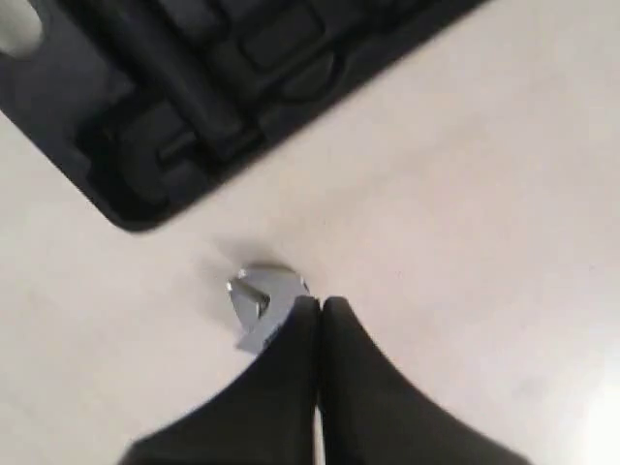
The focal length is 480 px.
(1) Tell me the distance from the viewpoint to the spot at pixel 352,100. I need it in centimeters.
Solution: ~21.2 centimetres
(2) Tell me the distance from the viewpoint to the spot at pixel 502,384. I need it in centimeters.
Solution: ~27.9 centimetres
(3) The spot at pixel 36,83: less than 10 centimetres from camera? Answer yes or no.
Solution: no
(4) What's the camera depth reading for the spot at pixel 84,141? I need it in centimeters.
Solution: ~20.1 centimetres
